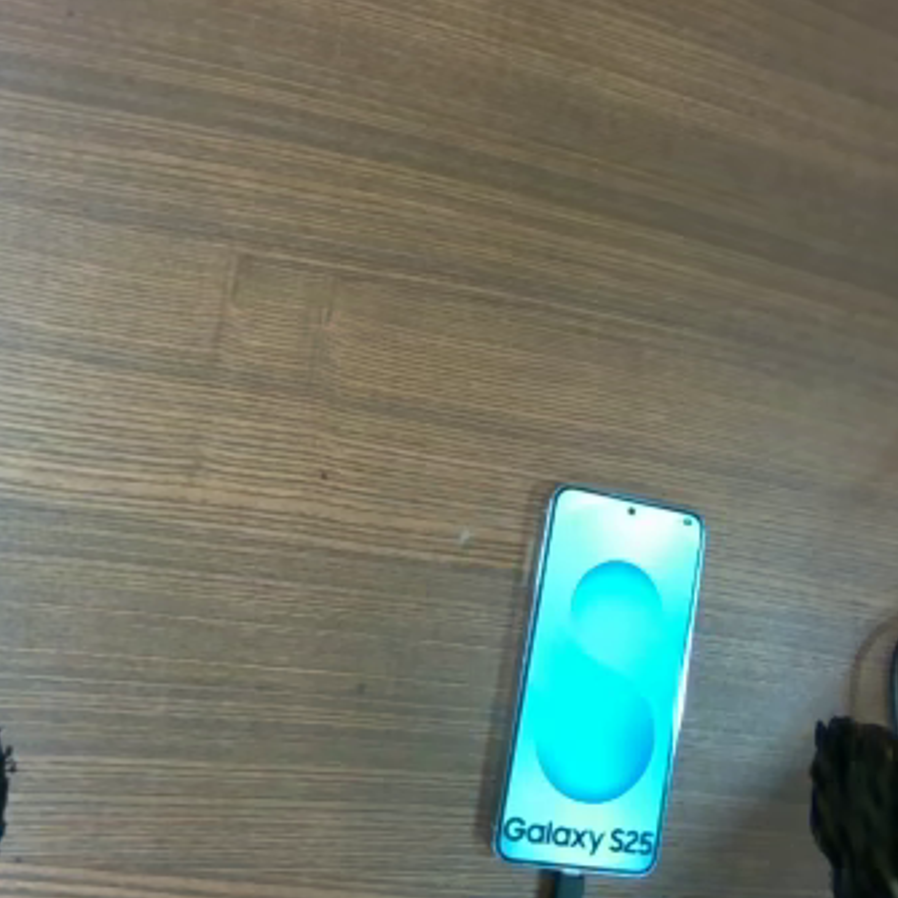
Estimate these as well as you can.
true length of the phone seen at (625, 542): 14.5 centimeters
